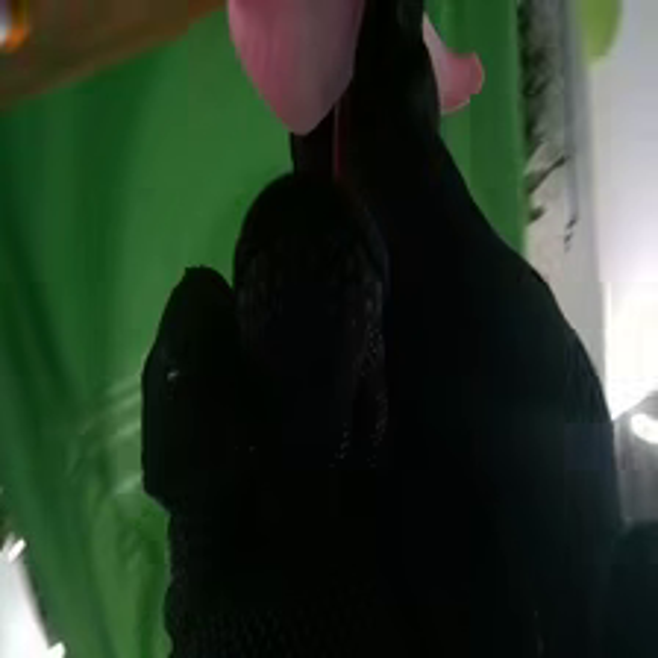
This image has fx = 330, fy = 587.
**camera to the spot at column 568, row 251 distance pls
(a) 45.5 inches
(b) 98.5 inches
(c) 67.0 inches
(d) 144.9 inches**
(b)

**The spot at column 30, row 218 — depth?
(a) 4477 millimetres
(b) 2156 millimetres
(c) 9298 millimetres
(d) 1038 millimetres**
(d)

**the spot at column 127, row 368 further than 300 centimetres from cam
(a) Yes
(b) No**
(b)

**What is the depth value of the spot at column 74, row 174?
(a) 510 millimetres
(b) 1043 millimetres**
(b)

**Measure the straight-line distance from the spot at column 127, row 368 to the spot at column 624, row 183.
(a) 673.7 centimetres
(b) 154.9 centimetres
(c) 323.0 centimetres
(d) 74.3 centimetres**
(c)

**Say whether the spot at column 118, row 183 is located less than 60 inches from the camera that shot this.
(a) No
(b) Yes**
(b)

